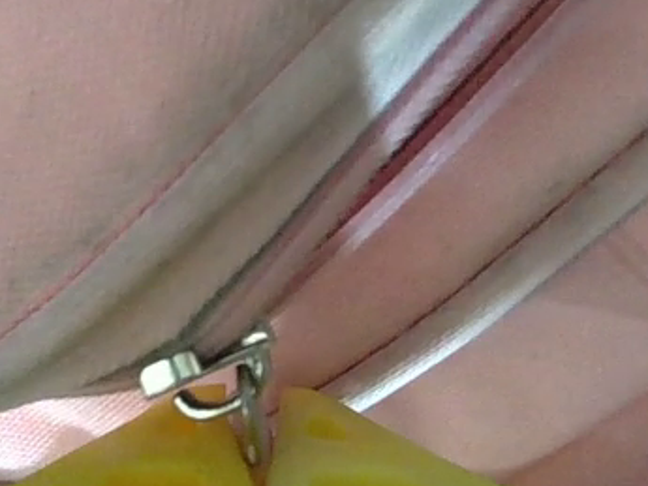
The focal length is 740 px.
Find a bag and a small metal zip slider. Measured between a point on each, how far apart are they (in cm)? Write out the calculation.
Bag: at (94, 45), depth ~ 7.4 cm
Small metal zip slider: at (166, 376), depth ~ 8.1 cm
Gap in the image plane ~ 3.6 cm
Depth gap = 8.1 - 7.4 = 0.7 cm
Total distance = sqrt(gap in the image plane**2 + depth gap**2) = sqrt(3.6**2 + 0.7**2) = 3.7 cm
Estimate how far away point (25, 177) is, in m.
0.078
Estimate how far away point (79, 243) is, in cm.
7.8
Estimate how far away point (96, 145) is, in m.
0.076
